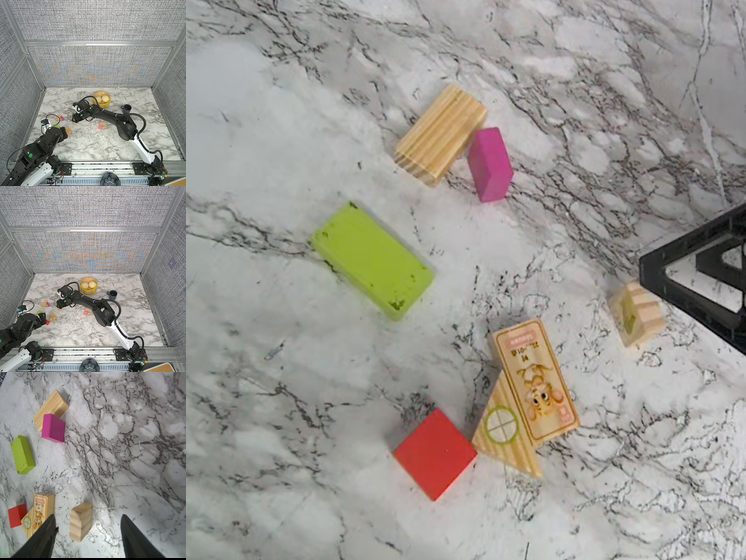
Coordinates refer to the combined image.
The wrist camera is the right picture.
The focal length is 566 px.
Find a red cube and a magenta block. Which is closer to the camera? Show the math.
Red cube: pixel (434, 454), depth ~ 27.7 cm
Magenta block: pixel (489, 164), depth ~ 32.5 cm
Depths: 27.7 < 32.5
Closer: red cube
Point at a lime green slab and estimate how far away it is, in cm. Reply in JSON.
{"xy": [371, 261], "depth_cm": 30.1}
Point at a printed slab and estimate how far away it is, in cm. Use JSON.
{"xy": [535, 382], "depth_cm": 30.3}
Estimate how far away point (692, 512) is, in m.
0.316
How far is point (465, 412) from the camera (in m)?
0.302
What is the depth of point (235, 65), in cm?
33.5
